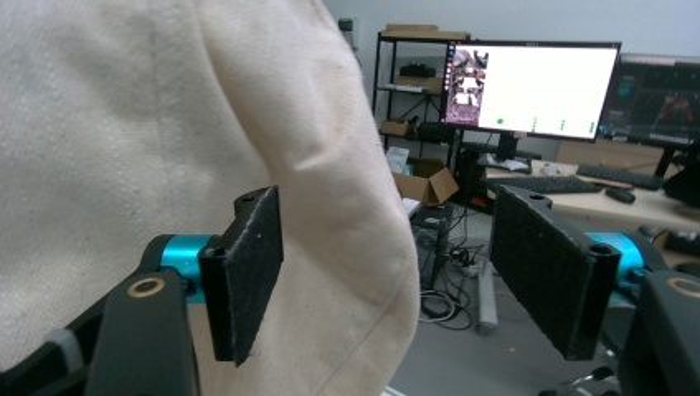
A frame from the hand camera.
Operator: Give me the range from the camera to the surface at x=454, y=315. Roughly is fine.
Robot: roughly 1.6m
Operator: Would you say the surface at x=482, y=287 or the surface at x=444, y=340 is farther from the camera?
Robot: the surface at x=482, y=287
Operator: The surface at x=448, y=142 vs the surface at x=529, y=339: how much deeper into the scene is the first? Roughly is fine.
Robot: roughly 1.4m
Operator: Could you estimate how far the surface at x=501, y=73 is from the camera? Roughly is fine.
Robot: roughly 1.5m
